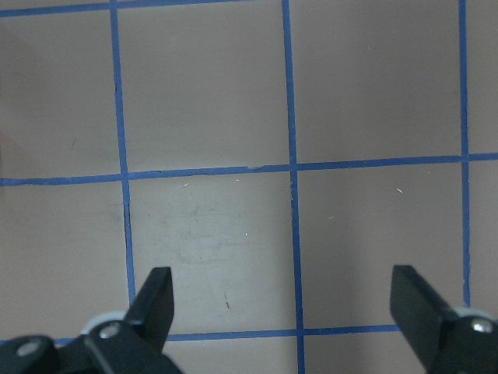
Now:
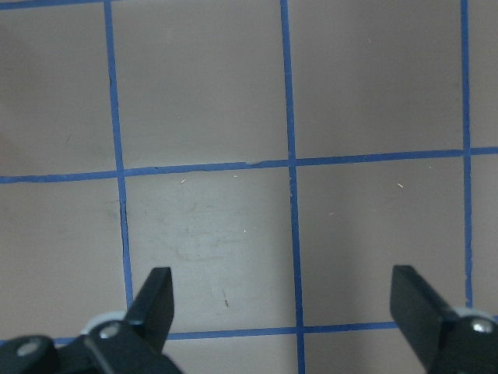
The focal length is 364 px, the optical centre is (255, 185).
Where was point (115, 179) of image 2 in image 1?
[119, 182]
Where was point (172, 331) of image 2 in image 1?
[173, 332]
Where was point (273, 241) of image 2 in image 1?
[274, 245]
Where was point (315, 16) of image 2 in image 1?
[316, 24]
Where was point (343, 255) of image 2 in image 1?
[343, 259]
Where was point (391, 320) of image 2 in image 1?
[392, 322]
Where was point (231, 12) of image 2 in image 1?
[234, 20]
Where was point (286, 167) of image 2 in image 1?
[287, 172]
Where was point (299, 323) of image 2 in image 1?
[300, 326]
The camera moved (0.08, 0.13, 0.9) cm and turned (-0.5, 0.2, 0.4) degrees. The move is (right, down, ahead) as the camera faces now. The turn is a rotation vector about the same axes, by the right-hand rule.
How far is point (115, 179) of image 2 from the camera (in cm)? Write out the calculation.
In image 1: (119, 182)
Lens distortion: small
With the camera's turn undone = (119, 182) rotated by (0.5, -0.2, -0.4) degrees = (118, 180)
Parallax in x = 118 - 115 = 3 px, too small to triangulate
Depth by eye: about 50.5 cm
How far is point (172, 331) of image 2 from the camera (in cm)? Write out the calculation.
In image 1: (173, 332)
Lens distortion: small
With the camera's turn undone = (173, 332) rotated by (0.5, -0.2, -0.4) degrees = (173, 329)
Parallax in y = 329 - 331 = -2 px, too small to triangulate
Depth by eye: about 51.7 cm
